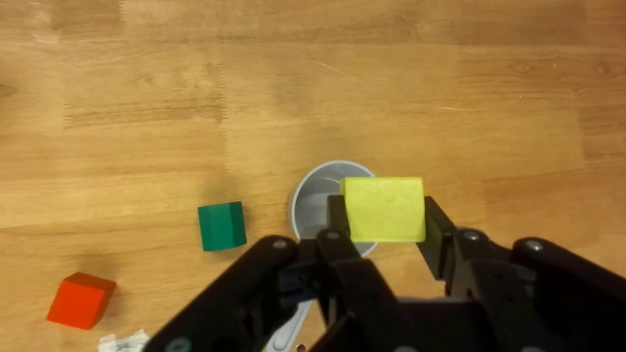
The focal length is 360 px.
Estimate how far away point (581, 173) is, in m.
0.443
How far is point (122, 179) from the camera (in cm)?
31.6
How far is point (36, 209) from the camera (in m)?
0.299
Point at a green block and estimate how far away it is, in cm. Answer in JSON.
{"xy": [222, 228], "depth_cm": 30.0}
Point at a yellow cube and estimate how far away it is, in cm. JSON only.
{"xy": [383, 198], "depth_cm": 16.0}
